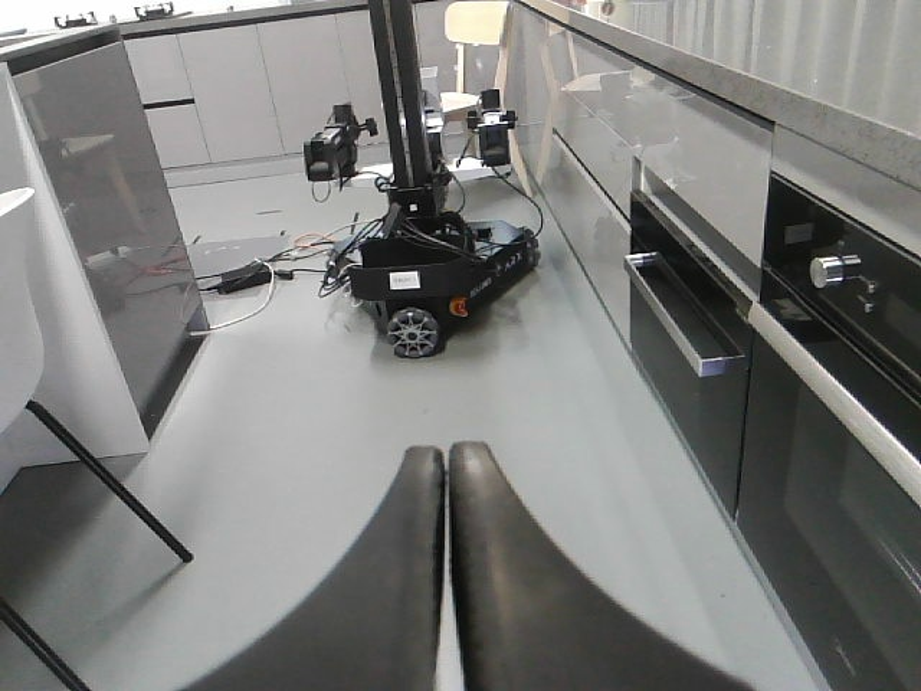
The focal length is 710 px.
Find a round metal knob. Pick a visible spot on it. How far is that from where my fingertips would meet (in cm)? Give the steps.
Where the fingertips would meet: pixel (444, 493), depth ~ 12.0 cm
Round metal knob: pixel (826, 269), depth ~ 75.4 cm
Forward = object depth - fingertip depth = 75.4 - 12.0 = 63.4 cm
Right of the fingertips ~ 40.4 cm
Down from the fingertips ~ -7.9 cm
Distance = sqrt(forward**2 + right**2 + down**2) = sqrt(63.4**2 + 40.4**2 + (-7.9)**2) = 75.6 cm
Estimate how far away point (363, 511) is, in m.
1.487
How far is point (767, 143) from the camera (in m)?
0.870
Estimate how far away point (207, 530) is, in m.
1.502
